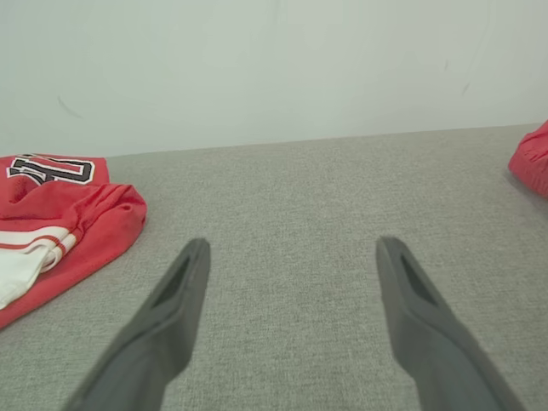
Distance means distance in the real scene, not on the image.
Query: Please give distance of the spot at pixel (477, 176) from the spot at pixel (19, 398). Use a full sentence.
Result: Measured point to point, the spot at pixel (477, 176) and the spot at pixel (19, 398) are 35.2 cm apart.
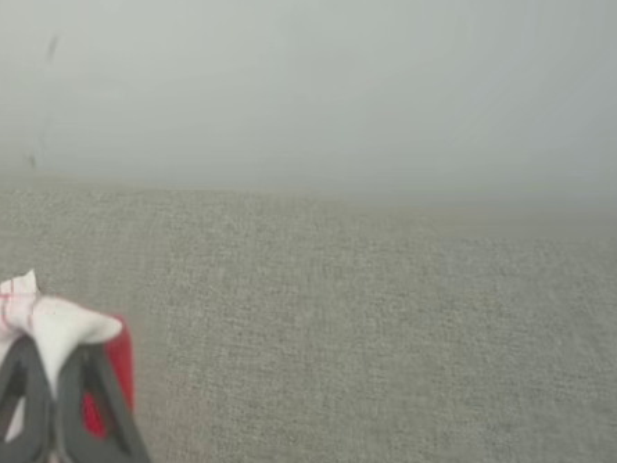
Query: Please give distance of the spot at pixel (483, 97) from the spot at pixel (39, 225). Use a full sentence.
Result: Measured point to point, the spot at pixel (483, 97) and the spot at pixel (39, 225) are 26.6 cm apart.
